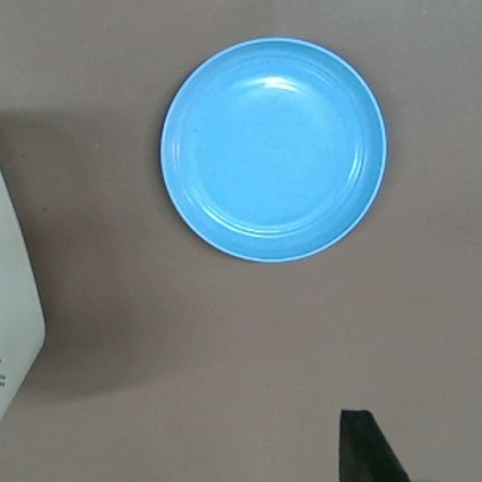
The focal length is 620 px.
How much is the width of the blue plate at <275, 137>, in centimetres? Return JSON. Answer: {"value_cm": 20.0}
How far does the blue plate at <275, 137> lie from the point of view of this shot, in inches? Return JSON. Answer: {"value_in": 21.9}
